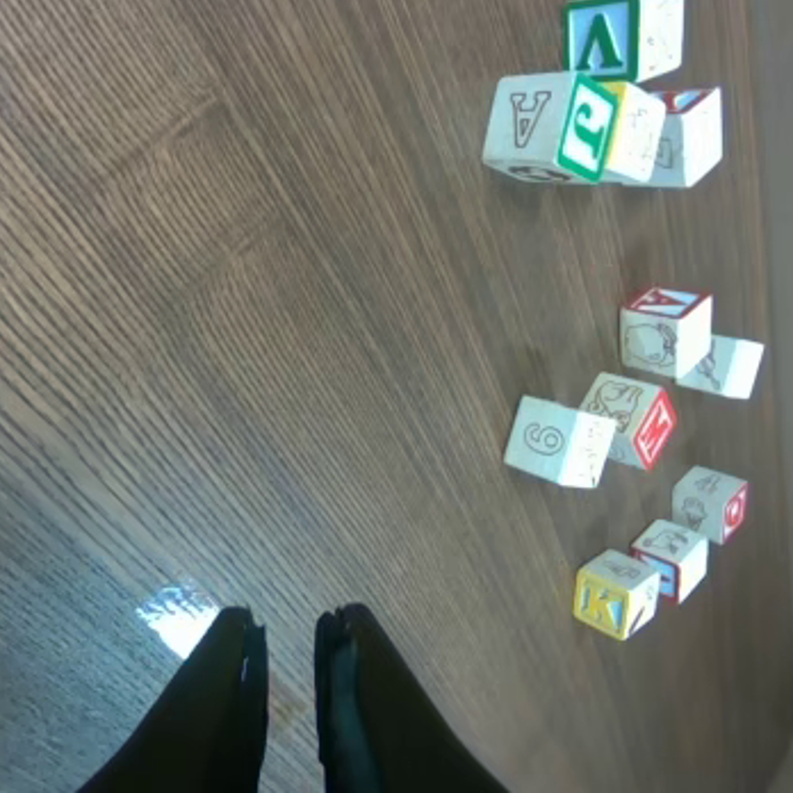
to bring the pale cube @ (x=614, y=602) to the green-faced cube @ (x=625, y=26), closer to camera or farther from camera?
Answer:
closer
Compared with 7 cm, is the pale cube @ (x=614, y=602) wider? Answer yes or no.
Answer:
no
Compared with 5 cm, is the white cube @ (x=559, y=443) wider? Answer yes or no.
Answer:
no
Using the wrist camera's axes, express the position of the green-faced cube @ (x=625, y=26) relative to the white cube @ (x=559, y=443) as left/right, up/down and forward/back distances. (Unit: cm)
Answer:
0.9 cm to the right; 14.7 cm up; 4.0 cm back
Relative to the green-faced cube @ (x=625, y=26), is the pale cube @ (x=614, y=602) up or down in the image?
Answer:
down
